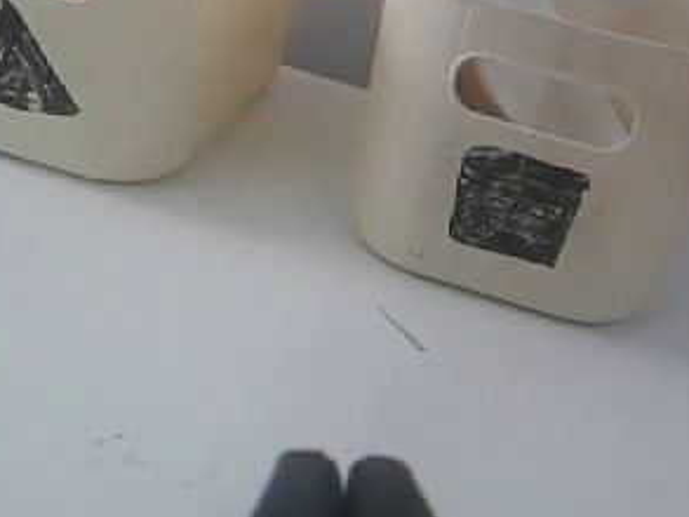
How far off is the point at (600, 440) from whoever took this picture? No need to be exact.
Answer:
About 0.46 meters.
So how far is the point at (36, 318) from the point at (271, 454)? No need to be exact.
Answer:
About 0.12 meters.
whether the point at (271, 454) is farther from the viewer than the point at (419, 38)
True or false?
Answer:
False.
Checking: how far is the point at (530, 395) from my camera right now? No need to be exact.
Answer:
About 0.48 meters.
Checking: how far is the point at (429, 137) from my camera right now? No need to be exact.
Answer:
About 0.51 meters.
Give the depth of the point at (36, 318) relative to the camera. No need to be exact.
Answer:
About 0.47 meters.
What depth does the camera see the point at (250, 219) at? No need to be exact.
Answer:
About 0.57 meters.
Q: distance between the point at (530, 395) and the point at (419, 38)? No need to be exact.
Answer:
About 0.16 meters.
